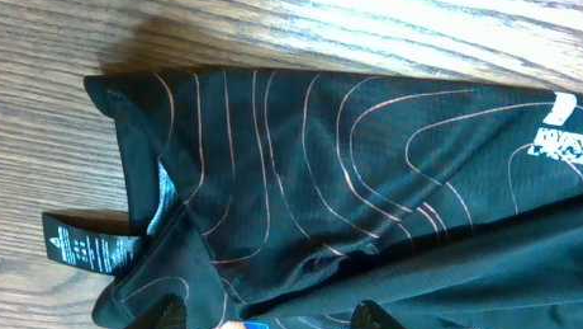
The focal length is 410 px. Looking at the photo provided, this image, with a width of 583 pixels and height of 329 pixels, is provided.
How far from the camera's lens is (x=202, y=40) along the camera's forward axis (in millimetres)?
150

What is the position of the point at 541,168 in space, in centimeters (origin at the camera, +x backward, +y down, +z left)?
(-17.7, 0.2, -10.5)

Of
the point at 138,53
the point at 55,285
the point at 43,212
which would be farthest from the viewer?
the point at 55,285

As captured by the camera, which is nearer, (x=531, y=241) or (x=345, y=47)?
(x=345, y=47)

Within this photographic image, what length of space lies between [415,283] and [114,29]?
16.4cm

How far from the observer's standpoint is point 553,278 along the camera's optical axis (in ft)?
0.656

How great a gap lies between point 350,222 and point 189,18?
0.104m

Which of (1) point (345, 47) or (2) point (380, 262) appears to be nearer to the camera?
(1) point (345, 47)

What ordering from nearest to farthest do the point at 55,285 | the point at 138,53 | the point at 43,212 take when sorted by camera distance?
the point at 138,53 < the point at 43,212 < the point at 55,285

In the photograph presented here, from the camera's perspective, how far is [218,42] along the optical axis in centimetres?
15.1

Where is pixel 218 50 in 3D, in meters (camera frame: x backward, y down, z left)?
(-0.152, -0.042, 0.027)

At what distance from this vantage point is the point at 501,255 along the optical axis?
0.186 metres

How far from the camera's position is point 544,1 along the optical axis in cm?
14.9

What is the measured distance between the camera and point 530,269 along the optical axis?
19.9 cm

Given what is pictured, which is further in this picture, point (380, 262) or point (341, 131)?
point (380, 262)

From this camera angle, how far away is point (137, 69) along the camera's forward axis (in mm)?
154

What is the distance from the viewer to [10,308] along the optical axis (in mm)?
217

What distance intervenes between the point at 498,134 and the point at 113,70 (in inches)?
6.04

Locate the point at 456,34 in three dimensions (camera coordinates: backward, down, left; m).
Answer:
(-0.153, -0.047, -0.060)

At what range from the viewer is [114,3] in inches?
5.58

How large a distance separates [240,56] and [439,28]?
7.3 centimetres

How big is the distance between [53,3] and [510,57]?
167 millimetres

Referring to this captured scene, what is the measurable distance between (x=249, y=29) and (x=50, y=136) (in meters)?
0.095
